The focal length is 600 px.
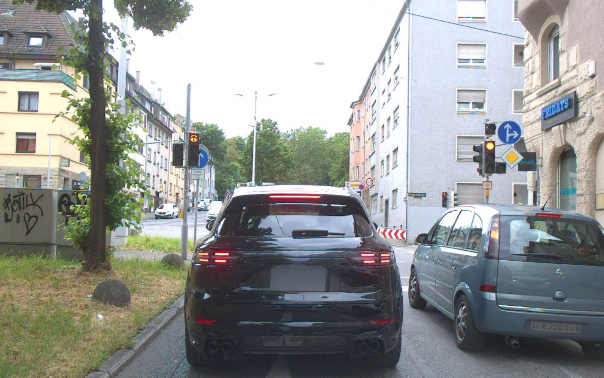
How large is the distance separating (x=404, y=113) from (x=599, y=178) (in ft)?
81.9

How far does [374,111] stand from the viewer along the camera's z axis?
53.4 meters

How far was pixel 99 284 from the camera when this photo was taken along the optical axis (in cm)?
923

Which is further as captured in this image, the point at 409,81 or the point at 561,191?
the point at 409,81

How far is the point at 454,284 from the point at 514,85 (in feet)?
106

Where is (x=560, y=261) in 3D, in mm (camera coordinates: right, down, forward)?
(2656, 709, 6199)

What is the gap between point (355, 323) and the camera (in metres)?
4.93

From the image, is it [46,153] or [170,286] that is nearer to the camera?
[170,286]

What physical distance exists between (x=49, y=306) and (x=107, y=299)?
69cm

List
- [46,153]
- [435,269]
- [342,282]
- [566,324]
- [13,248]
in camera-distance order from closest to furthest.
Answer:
[342,282] < [566,324] < [435,269] < [13,248] < [46,153]

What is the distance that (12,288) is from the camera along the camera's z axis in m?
8.22

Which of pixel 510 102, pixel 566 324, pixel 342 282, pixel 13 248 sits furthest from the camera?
pixel 510 102

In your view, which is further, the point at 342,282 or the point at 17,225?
the point at 17,225

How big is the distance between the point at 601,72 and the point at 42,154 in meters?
41.8

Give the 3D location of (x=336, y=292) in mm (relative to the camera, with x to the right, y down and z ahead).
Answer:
(279, 781, 4797)

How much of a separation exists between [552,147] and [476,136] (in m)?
20.7

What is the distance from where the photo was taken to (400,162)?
39916 millimetres

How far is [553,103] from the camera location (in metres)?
16.0

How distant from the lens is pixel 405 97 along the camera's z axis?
3890cm

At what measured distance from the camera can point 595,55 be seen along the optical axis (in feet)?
46.3

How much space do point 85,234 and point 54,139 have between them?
1560 inches

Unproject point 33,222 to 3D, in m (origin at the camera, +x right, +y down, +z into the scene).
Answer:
(-5.45, 0.64, 12.26)

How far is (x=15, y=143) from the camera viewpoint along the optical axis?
152 ft
